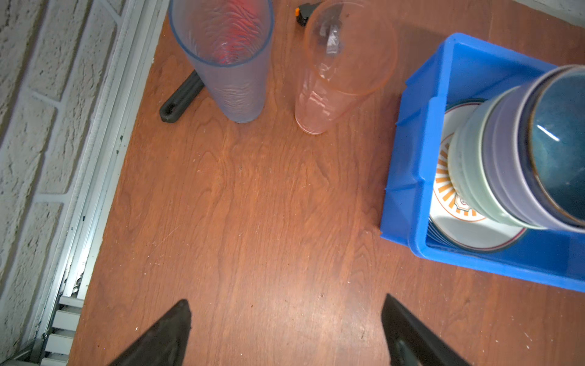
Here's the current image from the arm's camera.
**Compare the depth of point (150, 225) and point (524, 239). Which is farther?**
point (524, 239)

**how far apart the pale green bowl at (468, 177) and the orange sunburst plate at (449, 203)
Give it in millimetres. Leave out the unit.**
62

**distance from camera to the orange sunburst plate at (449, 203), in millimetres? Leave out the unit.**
288

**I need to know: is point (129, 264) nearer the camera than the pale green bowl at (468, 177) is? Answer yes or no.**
no

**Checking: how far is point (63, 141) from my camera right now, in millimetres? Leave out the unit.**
272

